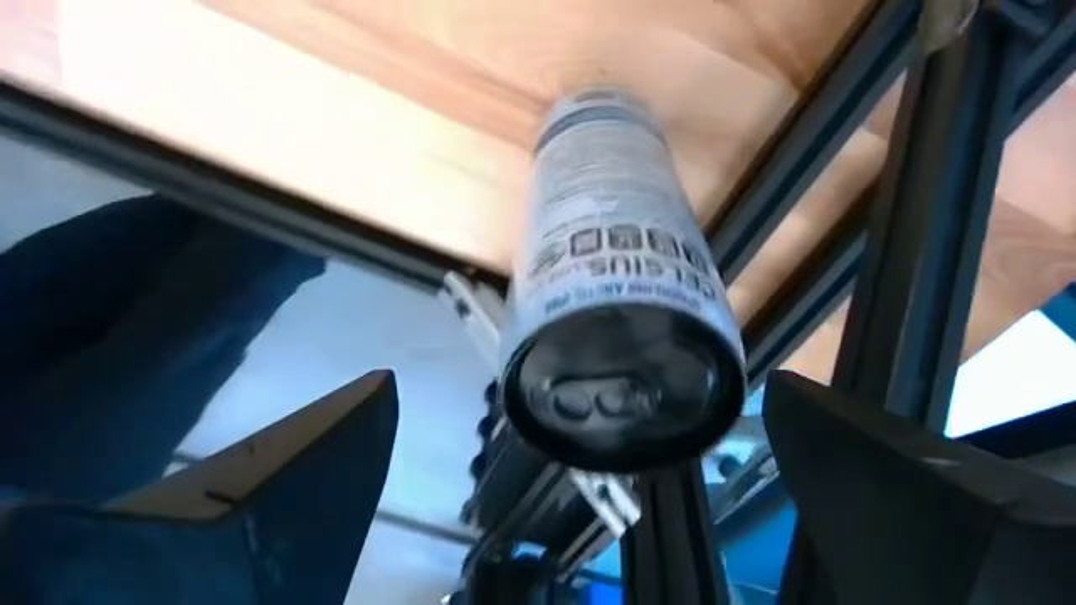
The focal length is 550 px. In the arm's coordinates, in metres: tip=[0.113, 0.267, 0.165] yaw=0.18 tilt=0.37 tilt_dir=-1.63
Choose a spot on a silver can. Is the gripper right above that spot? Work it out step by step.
Silver can: at (612, 269)
Going straight down, the gripper lands at: (592, 335)
Gap right in the picture ~ 0.004 m
Gap up in the picture ~ 0.009 m
Picture right, in the arm's axes = (cos(yaw), sin(yaw)) = (cos(0.18), sin(0.18)) = (0.984, 0.179)
Picture up, in the arm's axes = (-sin(yaw), cos(yaw)) = (-0.179, 0.984)
Move = gap right * picture right + gap up * picture up = 0.004 * (0.984, 0.179) + 0.009 * (-0.179, 0.984) = (0.002, 0.010) m
New position = tip + move = (0.113, 0.267) + (0.002, 0.010) = (0.115, 0.277) m
Length of the move = sqrt(0.002**2 + 0.010**2) = 0.010 m
Lined up (within 0.02 m)? 0.010 < 0.02, so yes
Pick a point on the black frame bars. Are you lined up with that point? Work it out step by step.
Black frame bars: at (917, 219)
Going straight down, the gripper lands at: (592, 335)
Gap right in the picture ~ 0.085 m
Gap up in the picture ~ 0.008 m
Picture right, in the arm's axes = (cos(yaw), sin(yaw)) = (cos(0.18), sin(0.18)) = (0.984, 0.179)
Picture up, in the arm's axes = (-sin(yaw), cos(yaw)) = (-0.179, 0.984)
Move = gap right * picture right + gap up * picture up = 0.085 * (0.984, 0.179) + 0.008 * (-0.179, 0.984) = (0.082, 0.023) m
New position = tip + move = (0.113, 0.267) + (0.082, 0.023) = (0.195, 0.290) m
Length of the move = sqrt(0.082**2 + 0.023**2) = 0.085 m
Lined up (within 0.02 m)? 0.085 >= 0.02, so no
